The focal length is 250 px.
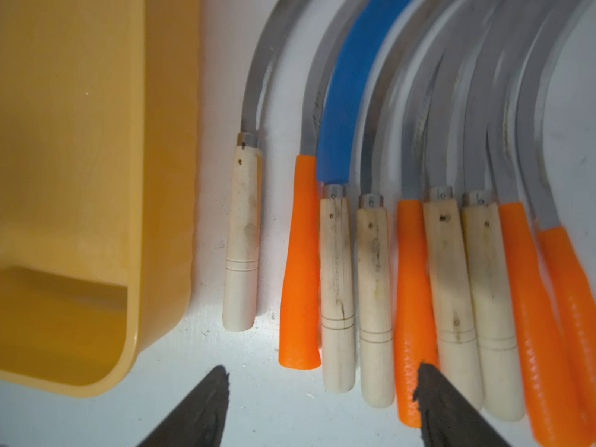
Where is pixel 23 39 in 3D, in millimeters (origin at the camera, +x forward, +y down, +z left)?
(212, -143, 230)

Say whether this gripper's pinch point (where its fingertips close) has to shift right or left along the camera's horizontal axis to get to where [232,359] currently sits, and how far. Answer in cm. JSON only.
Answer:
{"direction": "left", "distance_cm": 5.7}

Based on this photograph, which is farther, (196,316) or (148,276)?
(196,316)

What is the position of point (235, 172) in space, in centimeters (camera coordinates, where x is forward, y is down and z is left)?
(17.4, -3.3, 4.3)

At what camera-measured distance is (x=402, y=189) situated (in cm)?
16.5

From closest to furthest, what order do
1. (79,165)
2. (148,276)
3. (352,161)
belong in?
(148,276), (352,161), (79,165)

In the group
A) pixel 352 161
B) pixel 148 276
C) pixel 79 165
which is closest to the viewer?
pixel 148 276

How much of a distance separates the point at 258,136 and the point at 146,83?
7.3cm

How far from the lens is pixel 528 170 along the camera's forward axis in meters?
0.15

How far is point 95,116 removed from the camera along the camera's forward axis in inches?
7.97

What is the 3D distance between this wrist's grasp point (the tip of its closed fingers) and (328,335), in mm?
80

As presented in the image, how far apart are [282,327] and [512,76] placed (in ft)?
0.66

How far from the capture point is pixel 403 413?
0.16 m

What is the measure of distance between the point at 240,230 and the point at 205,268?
0.05 m

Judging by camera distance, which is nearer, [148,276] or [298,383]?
[148,276]

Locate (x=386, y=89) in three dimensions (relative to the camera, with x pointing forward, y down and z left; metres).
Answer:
(0.161, -0.079, -0.056)

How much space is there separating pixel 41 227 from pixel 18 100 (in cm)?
10.4

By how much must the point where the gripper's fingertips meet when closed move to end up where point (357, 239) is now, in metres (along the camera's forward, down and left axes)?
(0.073, -0.043, -0.035)

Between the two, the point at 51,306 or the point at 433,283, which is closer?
the point at 433,283

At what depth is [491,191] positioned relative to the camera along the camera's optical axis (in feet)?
0.48

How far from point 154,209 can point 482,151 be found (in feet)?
0.64

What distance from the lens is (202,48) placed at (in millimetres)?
188

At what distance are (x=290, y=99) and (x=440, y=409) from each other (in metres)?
0.18

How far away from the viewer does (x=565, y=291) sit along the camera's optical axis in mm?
141

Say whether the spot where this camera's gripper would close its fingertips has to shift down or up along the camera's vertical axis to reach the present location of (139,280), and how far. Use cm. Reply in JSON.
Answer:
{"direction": "up", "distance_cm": 2.4}

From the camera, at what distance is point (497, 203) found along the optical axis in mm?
151

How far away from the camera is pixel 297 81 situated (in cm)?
17.7
